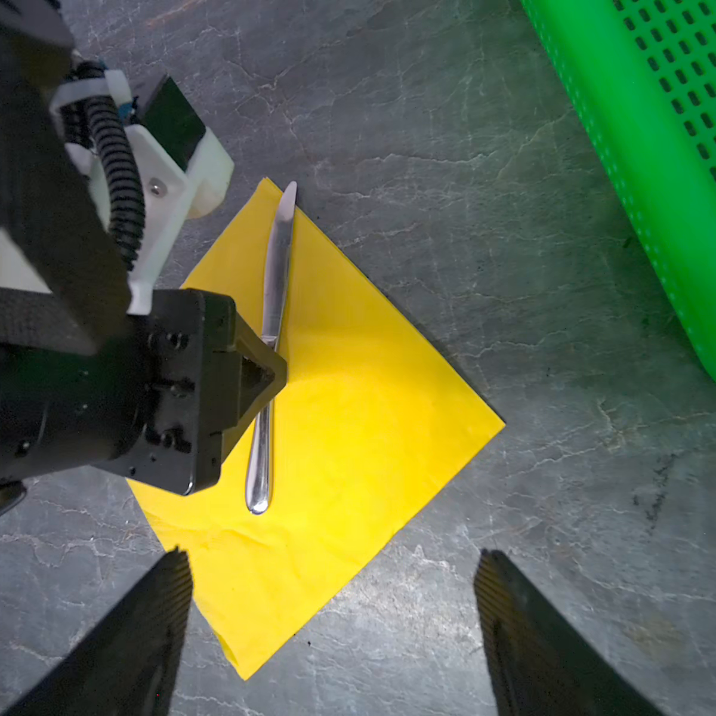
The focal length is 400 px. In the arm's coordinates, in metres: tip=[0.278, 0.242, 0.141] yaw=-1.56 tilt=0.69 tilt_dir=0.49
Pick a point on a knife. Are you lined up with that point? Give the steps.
Knife: pixel (276, 269)
Where the gripper would land, going straight down: (411, 479)
Error right in the picture ≈ -0.080 m
Error up in the picture ≈ 0.114 m
Picture right, in the arm's axes = (cos(yaw), sin(yaw)) = (cos(-1.56), sin(-1.56)) = (0.011, -1.000)
Picture up, in the arm's axes = (-sin(yaw), cos(yaw)) = (1.000, 0.011)
Move = error right · picture right + error up · picture up = -0.080 · (0.011, -1.000) + 0.114 · (1.000, 0.011) = (0.113, 0.081) m
Goal = tip + move = (0.278, 0.242) + (0.113, 0.081) = (0.391, 0.323) m
Length of the move = √(0.113² + 0.081²) = 0.139 m
Lined up (within 0.02 m)? 0.139 ≥ 0.02, so no
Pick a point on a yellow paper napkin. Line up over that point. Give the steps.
Yellow paper napkin: pixel (383, 423)
Where the gripper would land, going straight down: (411, 479)
Error right in the picture ≈ -0.015 m
Error up in the picture ≈ 0.027 m
Picture right, in the arm's axes = (cos(yaw), sin(yaw)) = (cos(-1.56), sin(-1.56)) = (0.011, -1.000)
Picture up, in the arm's axes = (-sin(yaw), cos(yaw)) = (1.000, 0.011)
Move = error right · picture right + error up · picture up = -0.015 · (0.011, -1.000) + 0.027 · (1.000, 0.011) = (0.027, 0.015) m
Goal = tip + move = (0.278, 0.242) + (0.027, 0.015) = (0.305, 0.257) m
Length of the move = √(0.027² + 0.015²) = 0.031 m
Lined up before moving (within 0.02 m)? 0.031 ≥ 0.02, so no
